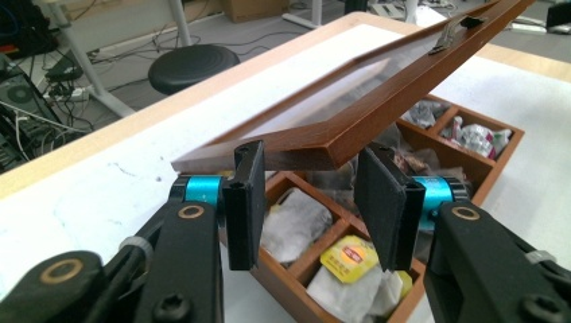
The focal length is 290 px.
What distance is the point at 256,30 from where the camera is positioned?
231.0 centimetres

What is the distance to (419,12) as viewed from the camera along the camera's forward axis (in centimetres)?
230.0

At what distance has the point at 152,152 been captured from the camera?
34.2 centimetres

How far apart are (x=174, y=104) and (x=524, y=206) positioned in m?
0.448

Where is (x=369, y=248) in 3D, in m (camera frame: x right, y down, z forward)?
(0.056, 0.058, 0.192)

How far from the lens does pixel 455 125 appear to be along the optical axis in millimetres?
283

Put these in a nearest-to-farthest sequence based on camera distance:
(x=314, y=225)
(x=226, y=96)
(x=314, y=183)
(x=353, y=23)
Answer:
(x=314, y=225) → (x=314, y=183) → (x=226, y=96) → (x=353, y=23)

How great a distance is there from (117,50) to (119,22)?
682mm

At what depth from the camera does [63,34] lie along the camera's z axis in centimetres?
132.5

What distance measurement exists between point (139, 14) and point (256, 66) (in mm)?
1440

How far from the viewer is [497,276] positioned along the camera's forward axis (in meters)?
0.051

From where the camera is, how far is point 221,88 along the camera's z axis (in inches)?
18.51

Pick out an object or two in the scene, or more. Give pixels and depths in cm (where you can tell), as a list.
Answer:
- lid (350,115)
- yellow-tagged sachet (348,257): 18.7 cm

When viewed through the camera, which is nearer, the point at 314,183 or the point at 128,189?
the point at 314,183

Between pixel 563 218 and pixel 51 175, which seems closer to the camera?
pixel 563 218

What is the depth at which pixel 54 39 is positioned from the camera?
2157mm

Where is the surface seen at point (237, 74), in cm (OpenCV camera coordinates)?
(-8.0, -14.8, 50.3)

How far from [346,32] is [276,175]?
0.460m
